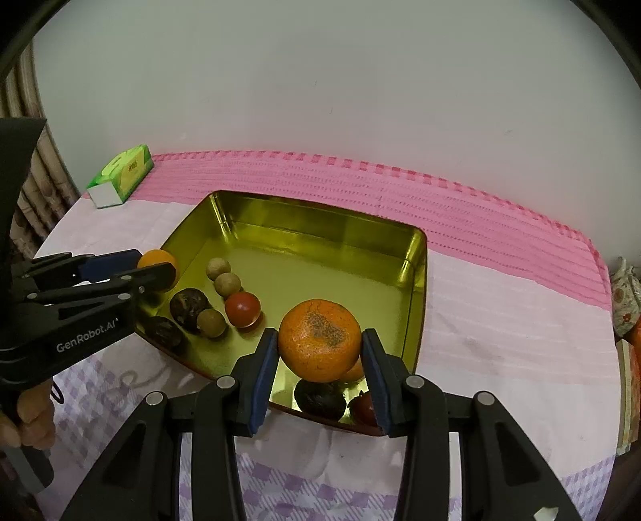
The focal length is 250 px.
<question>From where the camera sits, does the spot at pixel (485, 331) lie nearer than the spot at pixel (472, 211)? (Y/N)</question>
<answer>Y</answer>
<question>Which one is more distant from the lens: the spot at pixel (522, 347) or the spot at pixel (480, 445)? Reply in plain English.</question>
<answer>Of the spot at pixel (522, 347) and the spot at pixel (480, 445), the one with the larger depth is the spot at pixel (522, 347).</answer>
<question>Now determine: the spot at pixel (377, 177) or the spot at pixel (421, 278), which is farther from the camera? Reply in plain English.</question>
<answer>Between the spot at pixel (377, 177) and the spot at pixel (421, 278), the object deeper in the scene is the spot at pixel (377, 177).</answer>
